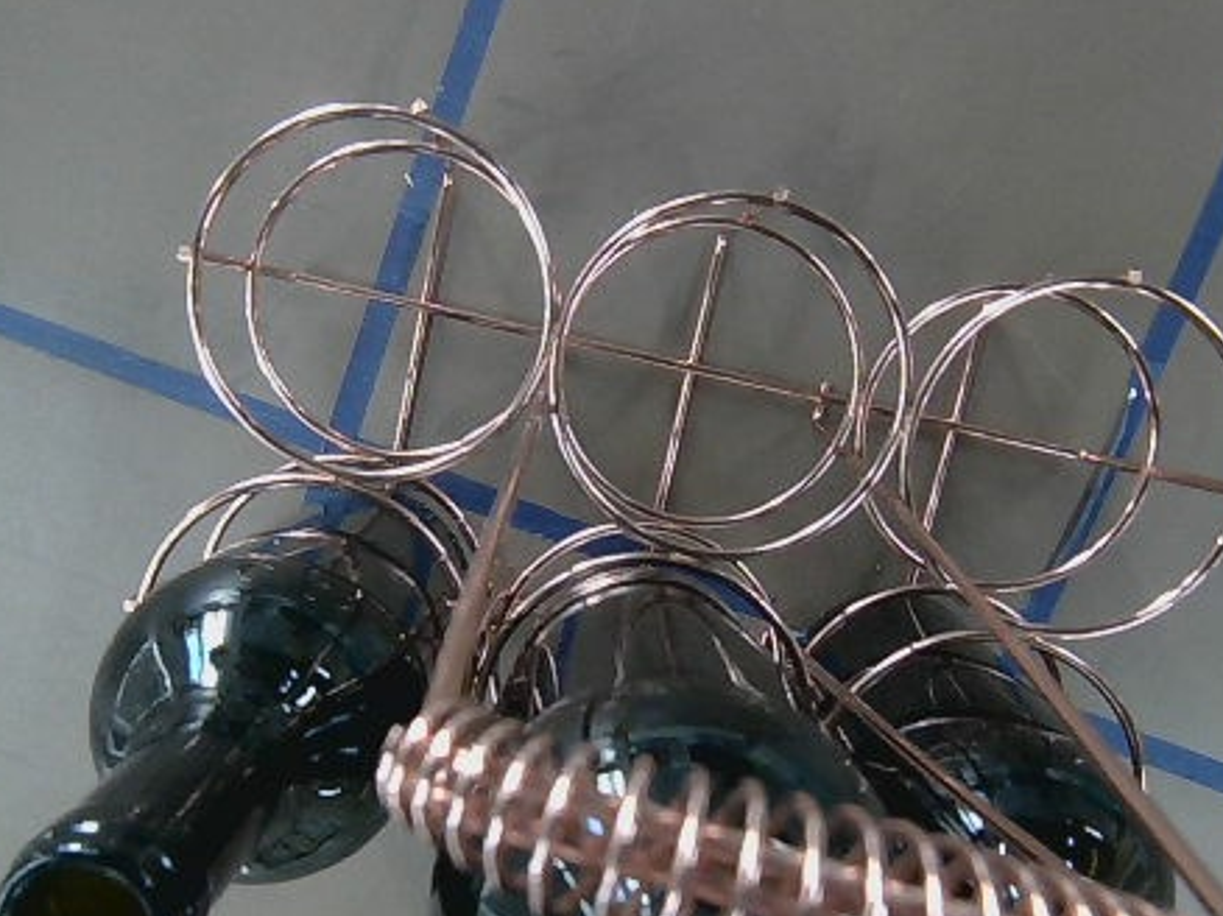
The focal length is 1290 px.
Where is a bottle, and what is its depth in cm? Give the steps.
Pixel: (247, 696)
Endpoints: (94, 697), (379, 826)
Apparent span = √((379 − 94)² + (826 − 697)²) = 313 px
Real span ≈ 6.5 cm
Depth = focal length × real span / apparent span = 1290 × 6.5 / 313 = 26.8 cm
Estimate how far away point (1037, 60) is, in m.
0.394
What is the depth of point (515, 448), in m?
0.413
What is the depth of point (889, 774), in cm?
30.3
